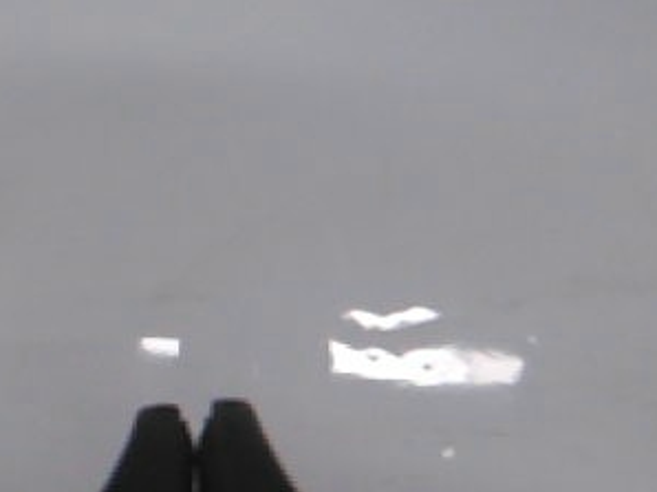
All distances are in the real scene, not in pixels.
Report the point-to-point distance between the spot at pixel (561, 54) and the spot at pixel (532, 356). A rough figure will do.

5 cm

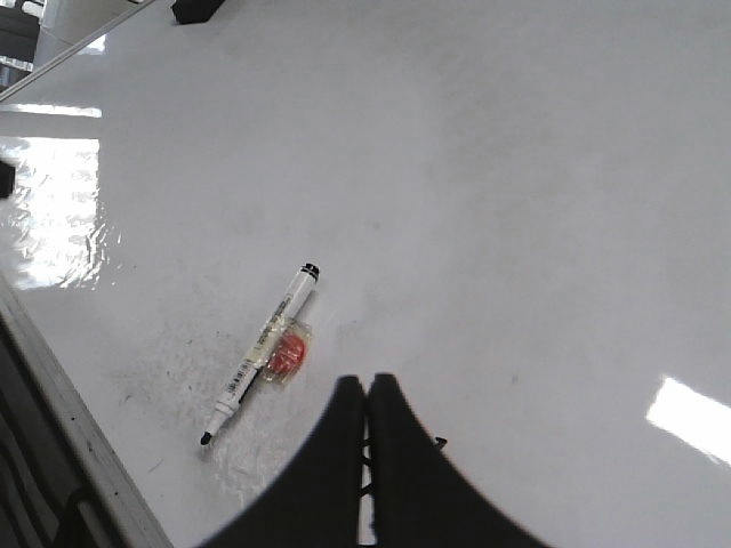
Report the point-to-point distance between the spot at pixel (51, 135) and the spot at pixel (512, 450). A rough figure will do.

65 cm

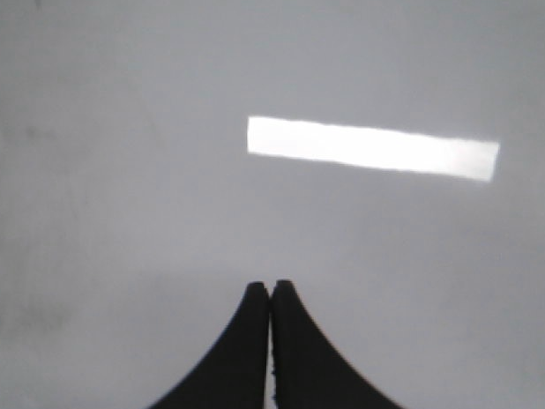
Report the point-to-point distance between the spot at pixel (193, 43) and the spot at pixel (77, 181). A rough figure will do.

10 cm

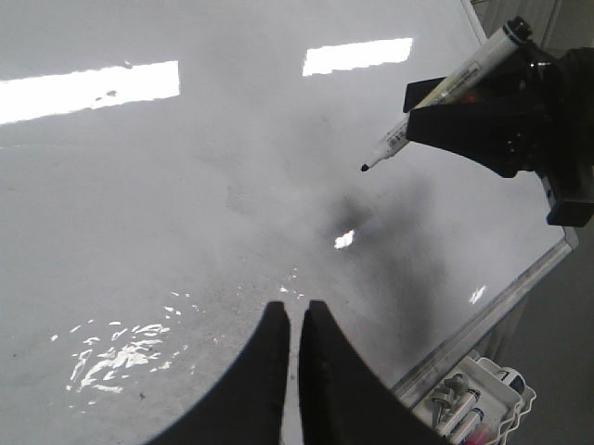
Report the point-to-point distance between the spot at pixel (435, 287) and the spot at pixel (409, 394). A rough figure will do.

10 cm

